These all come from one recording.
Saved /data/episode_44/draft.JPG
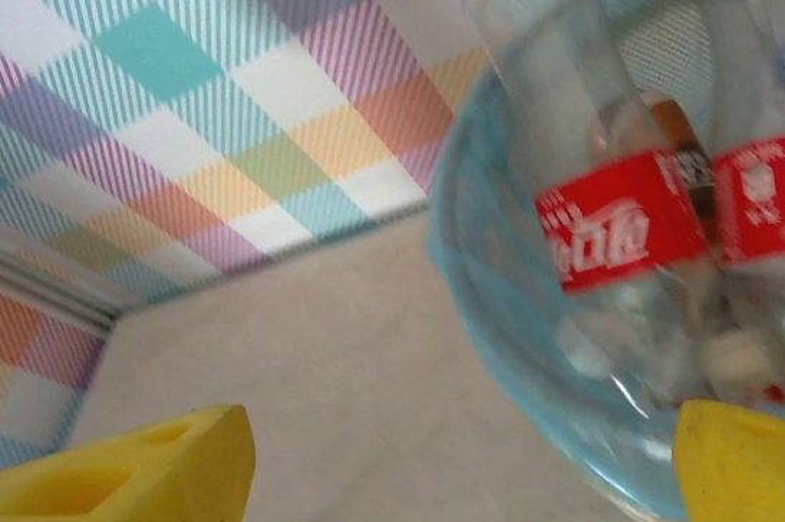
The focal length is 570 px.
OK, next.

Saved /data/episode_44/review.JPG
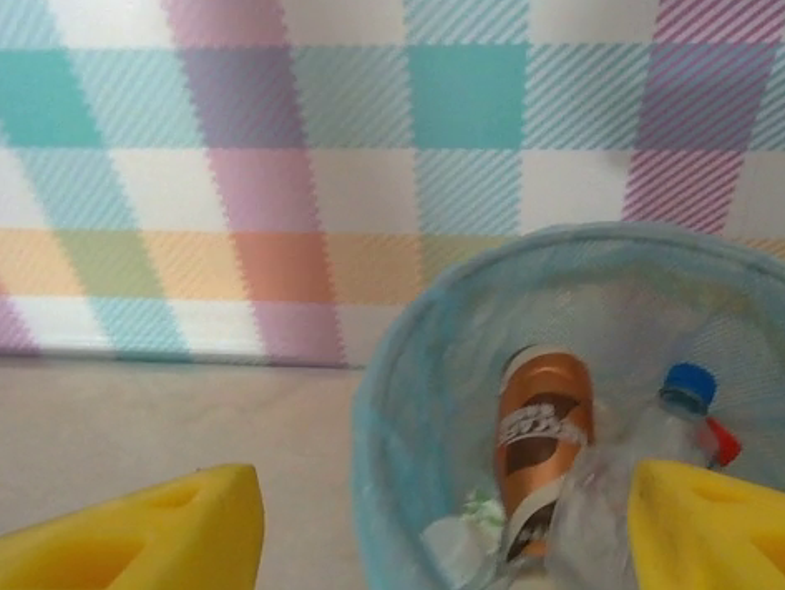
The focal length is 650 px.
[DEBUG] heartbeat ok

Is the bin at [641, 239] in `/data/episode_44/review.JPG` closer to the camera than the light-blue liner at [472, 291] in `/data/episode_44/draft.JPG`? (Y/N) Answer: N.
